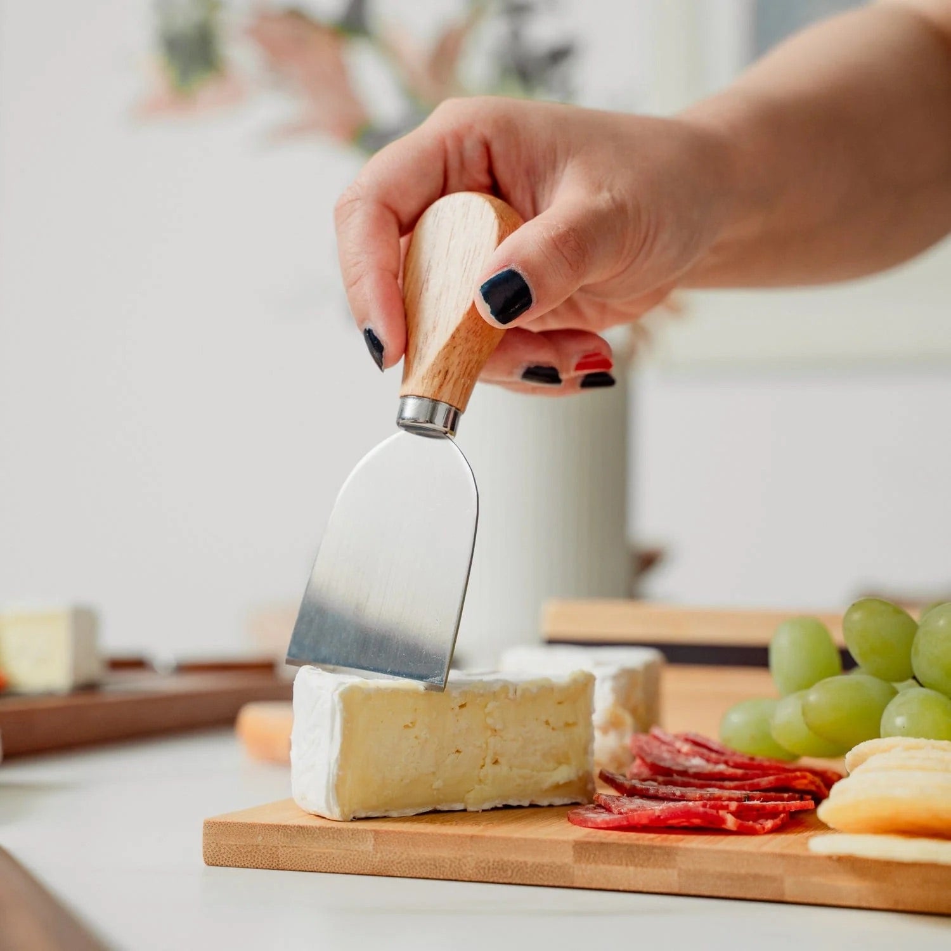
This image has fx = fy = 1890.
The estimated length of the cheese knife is 5.1 inches.
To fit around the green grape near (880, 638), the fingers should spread 0.8 inches.
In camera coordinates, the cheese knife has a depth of 20.0 inches.
